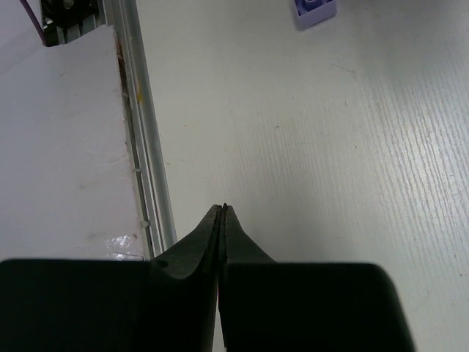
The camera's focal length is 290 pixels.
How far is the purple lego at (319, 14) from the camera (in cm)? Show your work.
Actual span ~ 3.4 cm
Endpoints: (297, 14), (335, 14)
Apparent span = 335 - 297 = 38 px
Depth = focal length * actual span / apparent span = 290 * 3.4 / 38 = 25.9 cm
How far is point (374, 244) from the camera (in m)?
0.237
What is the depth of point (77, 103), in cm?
37.3
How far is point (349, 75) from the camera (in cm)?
24.6
